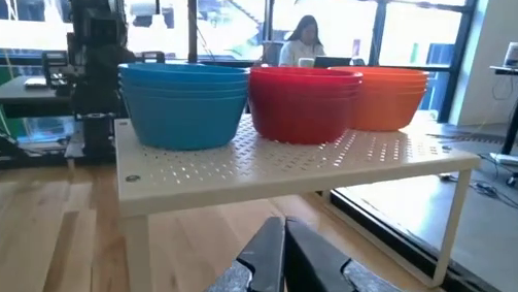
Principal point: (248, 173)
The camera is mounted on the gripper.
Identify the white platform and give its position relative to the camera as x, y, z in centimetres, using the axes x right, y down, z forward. (0.1, -0.3, 25.3)
